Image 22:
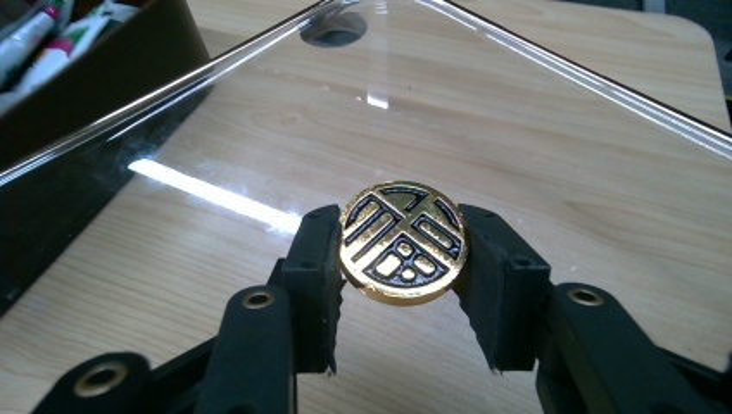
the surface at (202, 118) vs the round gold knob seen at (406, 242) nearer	The round gold knob seen at (406, 242).
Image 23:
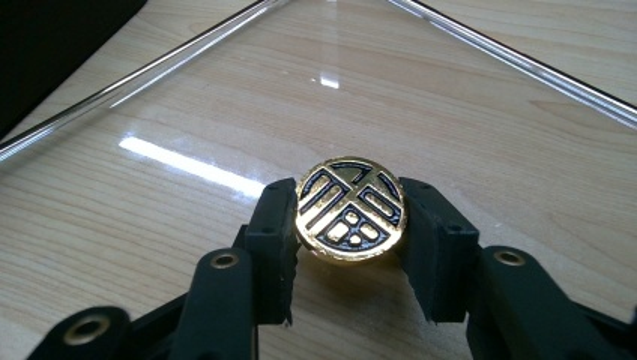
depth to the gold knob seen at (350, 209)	86 millimetres.
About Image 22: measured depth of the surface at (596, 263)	167 millimetres.
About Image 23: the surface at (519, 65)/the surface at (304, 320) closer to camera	The surface at (304, 320).
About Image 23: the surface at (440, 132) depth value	141 millimetres.
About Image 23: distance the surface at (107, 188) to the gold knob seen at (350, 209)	106 millimetres.
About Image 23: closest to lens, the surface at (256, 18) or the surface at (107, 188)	The surface at (107, 188).
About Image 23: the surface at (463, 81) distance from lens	155 millimetres.
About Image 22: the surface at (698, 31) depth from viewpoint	257 millimetres.
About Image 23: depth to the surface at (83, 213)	127 millimetres.
